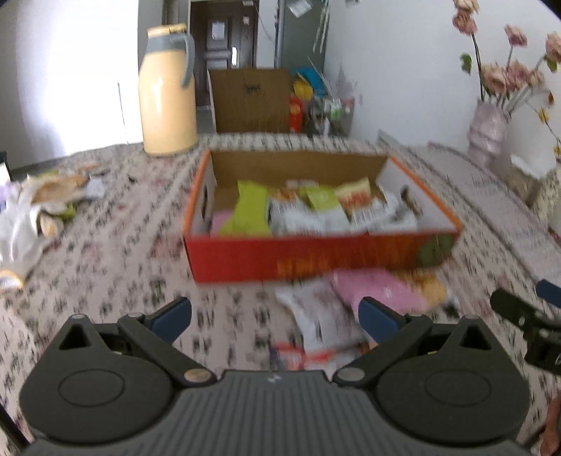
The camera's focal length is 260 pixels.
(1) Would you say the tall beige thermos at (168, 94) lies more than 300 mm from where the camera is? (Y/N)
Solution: Y
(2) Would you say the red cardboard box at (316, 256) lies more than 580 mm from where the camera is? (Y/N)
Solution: N
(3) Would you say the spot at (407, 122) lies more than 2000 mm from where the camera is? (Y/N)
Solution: N
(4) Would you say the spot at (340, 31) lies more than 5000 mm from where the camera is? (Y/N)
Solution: N
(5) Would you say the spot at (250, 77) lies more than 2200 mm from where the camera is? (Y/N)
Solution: N
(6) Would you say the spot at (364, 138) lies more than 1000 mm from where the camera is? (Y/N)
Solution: Y
